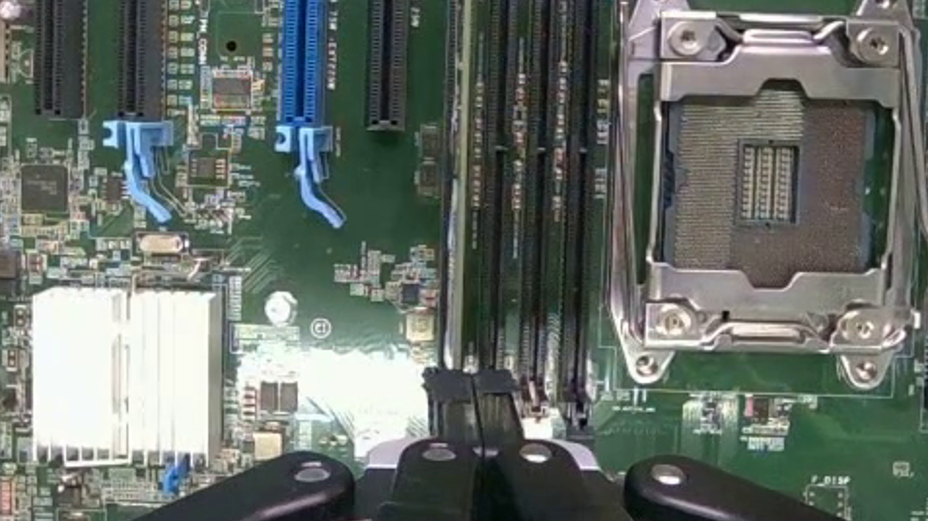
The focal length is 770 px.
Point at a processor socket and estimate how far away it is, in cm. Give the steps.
Pixel: (773, 205)
Edges: (772, 350), (782, 16)
Size in the image = sqrt((782 - 772)^2 + (350 - 16)^2) = 334 px
Real size ≈ 8.3 cm
Depth = focal length * real size / size in the image = 770 * 8.3 / 334 = 19.1 cm
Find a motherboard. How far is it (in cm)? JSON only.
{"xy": [345, 35], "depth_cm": 19.3}
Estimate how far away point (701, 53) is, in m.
0.189
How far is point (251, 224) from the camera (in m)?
0.195
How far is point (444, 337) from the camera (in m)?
0.195
